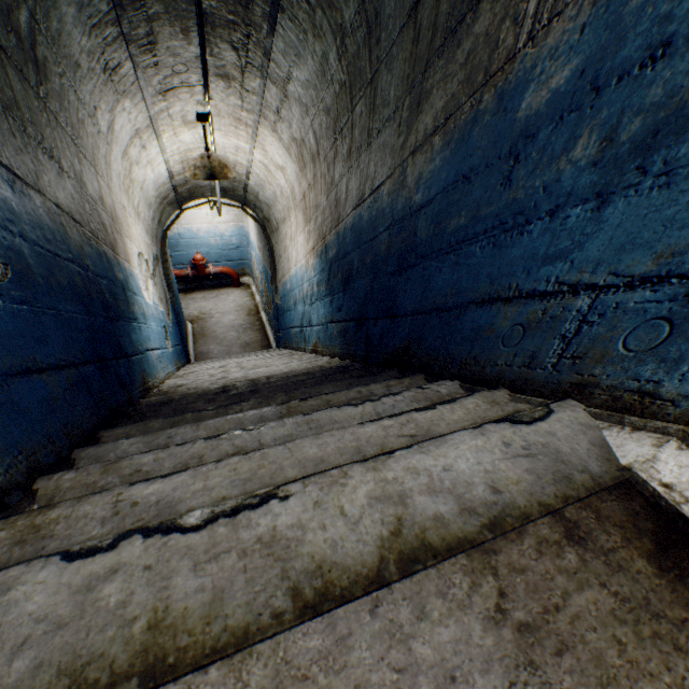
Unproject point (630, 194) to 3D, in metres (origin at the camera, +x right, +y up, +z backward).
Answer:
(0.74, 0.39, -0.89)

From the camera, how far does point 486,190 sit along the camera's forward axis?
1.33 metres

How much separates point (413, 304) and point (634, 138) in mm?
1178

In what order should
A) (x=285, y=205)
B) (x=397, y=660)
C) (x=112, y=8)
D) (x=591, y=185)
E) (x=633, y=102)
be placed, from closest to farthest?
(x=397, y=660)
(x=633, y=102)
(x=591, y=185)
(x=112, y=8)
(x=285, y=205)

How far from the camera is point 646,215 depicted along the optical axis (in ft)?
2.85

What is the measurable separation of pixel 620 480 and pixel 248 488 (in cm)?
101

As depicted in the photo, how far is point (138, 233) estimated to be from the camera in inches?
145

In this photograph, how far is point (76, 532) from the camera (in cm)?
87

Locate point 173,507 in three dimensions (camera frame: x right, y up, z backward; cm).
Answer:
(-46, -44, -93)

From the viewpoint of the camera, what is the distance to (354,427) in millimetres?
1202

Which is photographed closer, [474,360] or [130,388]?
[474,360]

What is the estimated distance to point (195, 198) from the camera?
4.77m

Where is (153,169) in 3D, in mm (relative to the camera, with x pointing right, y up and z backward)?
(-1947, 1782, -3510)

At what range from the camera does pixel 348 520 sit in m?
0.76

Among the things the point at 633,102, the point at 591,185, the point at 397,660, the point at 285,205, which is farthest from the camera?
the point at 285,205

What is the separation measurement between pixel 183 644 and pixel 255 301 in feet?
27.6

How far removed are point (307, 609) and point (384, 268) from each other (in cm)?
188

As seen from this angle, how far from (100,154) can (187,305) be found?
6.08 metres

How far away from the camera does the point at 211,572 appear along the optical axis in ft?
2.19

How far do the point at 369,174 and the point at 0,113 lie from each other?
5.68ft

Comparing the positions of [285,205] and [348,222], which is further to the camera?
[285,205]

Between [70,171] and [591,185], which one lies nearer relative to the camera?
[591,185]

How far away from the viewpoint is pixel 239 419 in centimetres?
163
